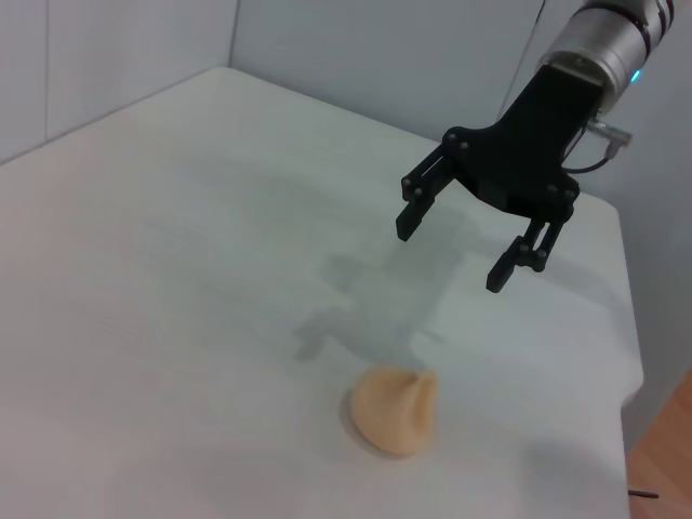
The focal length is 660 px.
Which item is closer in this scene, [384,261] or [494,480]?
[494,480]

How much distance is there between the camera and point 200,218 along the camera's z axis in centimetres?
59.5

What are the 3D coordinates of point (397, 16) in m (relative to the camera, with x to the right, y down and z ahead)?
(0.074, -0.311, 0.837)

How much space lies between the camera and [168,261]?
532 millimetres

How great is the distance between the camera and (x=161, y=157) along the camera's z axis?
673 mm

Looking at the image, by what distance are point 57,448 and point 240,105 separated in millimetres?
559

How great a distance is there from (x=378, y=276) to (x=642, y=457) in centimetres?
104.6

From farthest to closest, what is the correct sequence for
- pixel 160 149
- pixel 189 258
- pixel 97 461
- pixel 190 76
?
pixel 190 76 → pixel 160 149 → pixel 189 258 → pixel 97 461

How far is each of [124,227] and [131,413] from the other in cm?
20.3

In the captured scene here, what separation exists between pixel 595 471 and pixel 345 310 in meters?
0.216

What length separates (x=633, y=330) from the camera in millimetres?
636

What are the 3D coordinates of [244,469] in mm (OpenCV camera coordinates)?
(-55, 122, 387)

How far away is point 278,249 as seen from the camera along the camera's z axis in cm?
58.6

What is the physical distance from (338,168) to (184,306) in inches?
12.68

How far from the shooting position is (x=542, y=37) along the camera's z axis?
0.803 meters

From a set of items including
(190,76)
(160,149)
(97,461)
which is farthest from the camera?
(190,76)

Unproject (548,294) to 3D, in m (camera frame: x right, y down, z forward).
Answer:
(0.205, 0.032, 0.646)

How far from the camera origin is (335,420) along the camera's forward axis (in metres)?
0.437

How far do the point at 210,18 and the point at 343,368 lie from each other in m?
0.560

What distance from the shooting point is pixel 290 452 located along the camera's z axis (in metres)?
0.405

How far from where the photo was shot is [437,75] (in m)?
0.856

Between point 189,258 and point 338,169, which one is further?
point 338,169

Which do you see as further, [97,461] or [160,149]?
[160,149]
